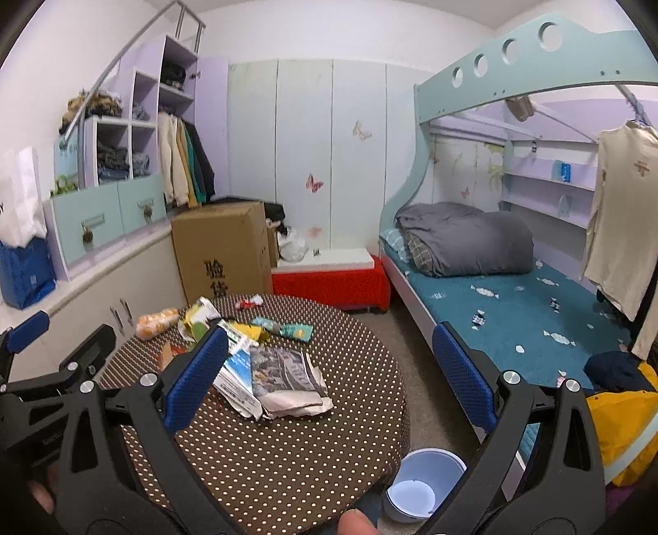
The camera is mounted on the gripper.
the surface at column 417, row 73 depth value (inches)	59.2
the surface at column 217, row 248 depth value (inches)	45.1
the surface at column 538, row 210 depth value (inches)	54.2
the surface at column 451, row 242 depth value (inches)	50.7
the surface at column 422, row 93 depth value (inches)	56.7
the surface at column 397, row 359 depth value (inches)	51.2
